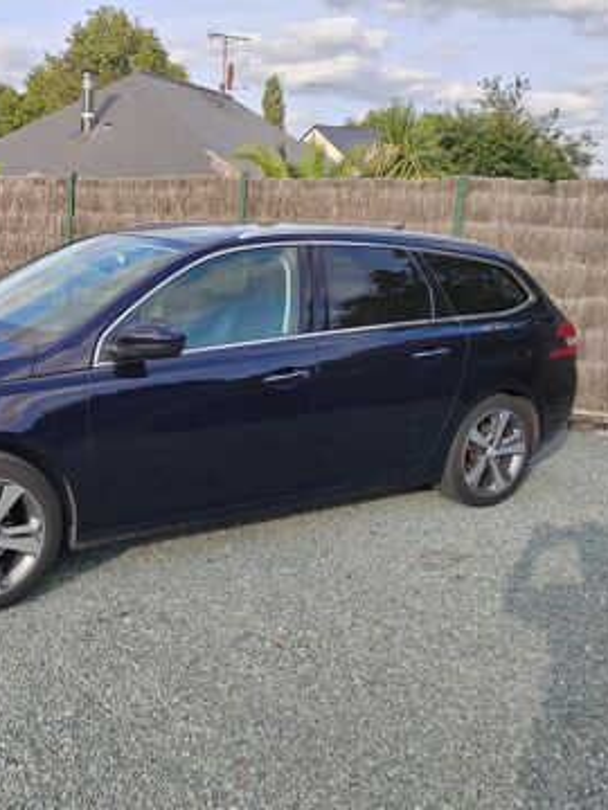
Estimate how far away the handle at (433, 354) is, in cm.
400.3
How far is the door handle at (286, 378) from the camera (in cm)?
356.5
